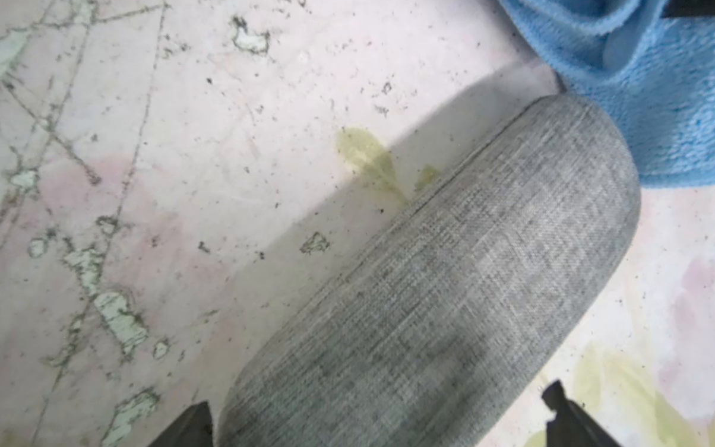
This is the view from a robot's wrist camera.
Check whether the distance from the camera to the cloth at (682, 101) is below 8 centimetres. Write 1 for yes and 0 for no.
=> 0
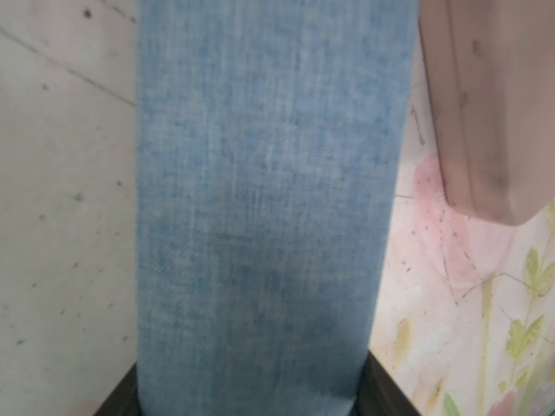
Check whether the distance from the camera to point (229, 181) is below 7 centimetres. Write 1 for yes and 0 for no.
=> 1
